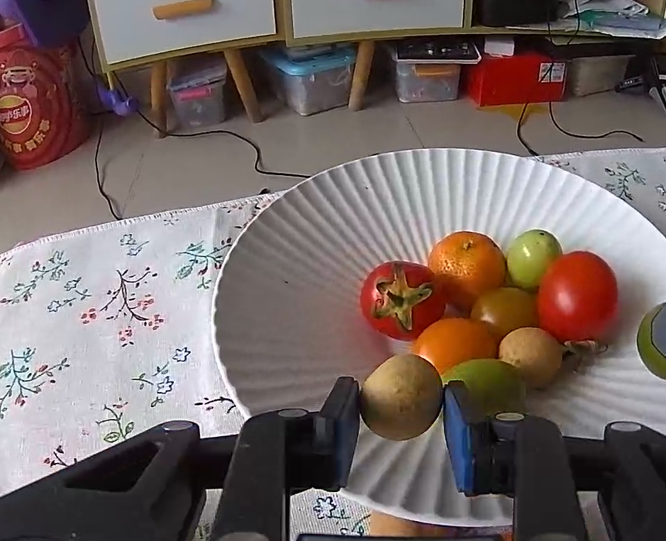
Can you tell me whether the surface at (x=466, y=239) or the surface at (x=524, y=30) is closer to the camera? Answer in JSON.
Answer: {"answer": "surface at (x=466, y=239)"}
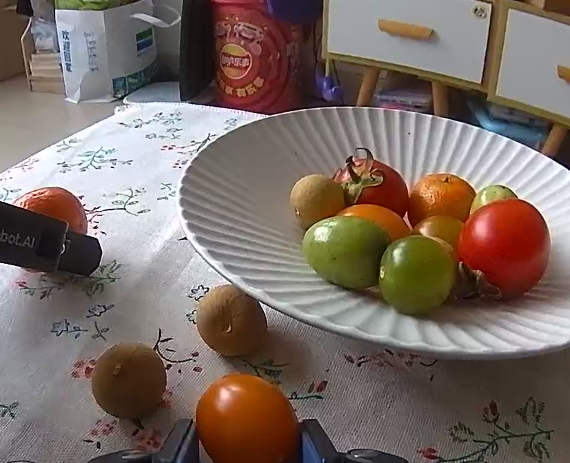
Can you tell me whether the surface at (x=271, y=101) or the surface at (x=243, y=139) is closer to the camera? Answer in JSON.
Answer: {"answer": "surface at (x=243, y=139)"}
